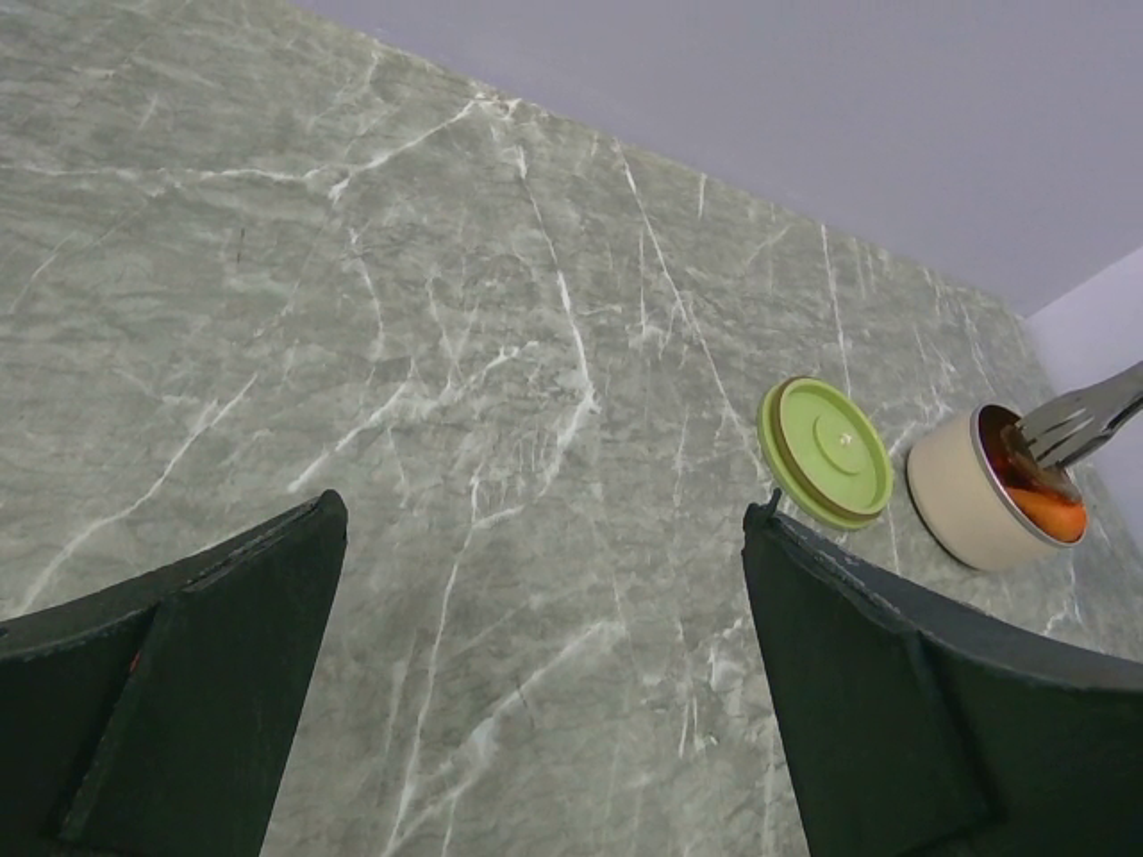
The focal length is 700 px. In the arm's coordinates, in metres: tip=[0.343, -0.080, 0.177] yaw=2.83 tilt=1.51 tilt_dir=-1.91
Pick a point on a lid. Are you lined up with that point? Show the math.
Lid: pixel (824, 450)
Where the gripper would land, going straight down: (345, 694)
Gap right in the image ~ 0.282 m
Gap up in the image ~ 0.198 m
Image right, in the arm's axes = (cos(yaw), sin(yaw)) = (cos(2.83), sin(2.83)) = (-0.952, 0.307)
Image up, in the arm's axes = (-sin(yaw), cos(yaw)) = (-0.307, -0.952)
Move = gap right * image right + gap up * image up = 0.282 * (-0.952, 0.307) + 0.198 * (-0.307, -0.952) = (-0.329, -0.102) m
New position = tip + move = (0.343, -0.080) + (-0.329, -0.102) = (0.014, -0.182) m
Distance to move = sqrt((-0.329)**2 + (-0.102)**2) = 0.344 m
Lined up (within 0.02 m)? 0.344 >= 0.02, so no
